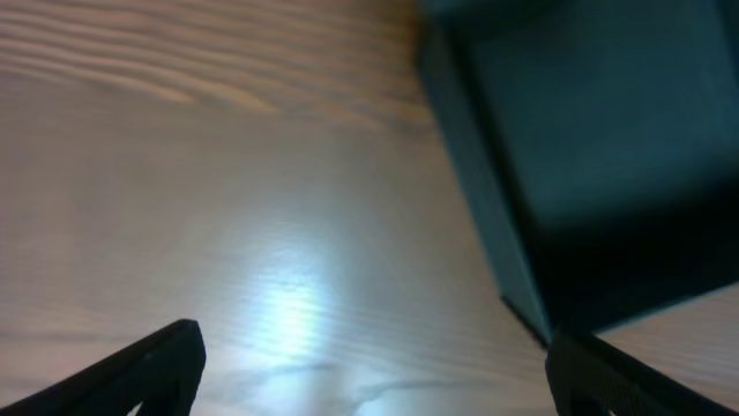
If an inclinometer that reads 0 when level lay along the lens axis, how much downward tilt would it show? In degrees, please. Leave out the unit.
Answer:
82
